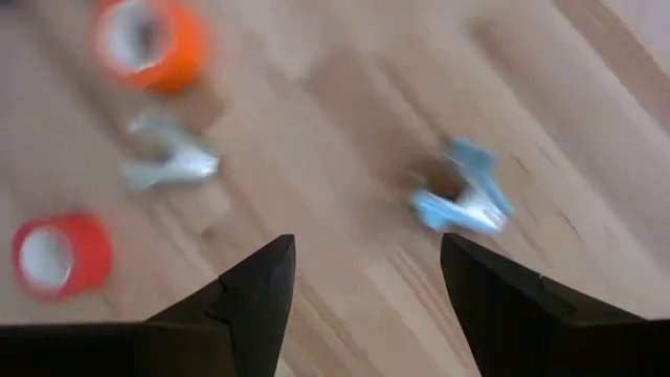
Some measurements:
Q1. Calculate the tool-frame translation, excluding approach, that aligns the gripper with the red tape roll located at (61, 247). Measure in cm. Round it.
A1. left: 21cm, down: 7cm

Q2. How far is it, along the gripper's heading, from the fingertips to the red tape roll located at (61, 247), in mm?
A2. roughly 115mm

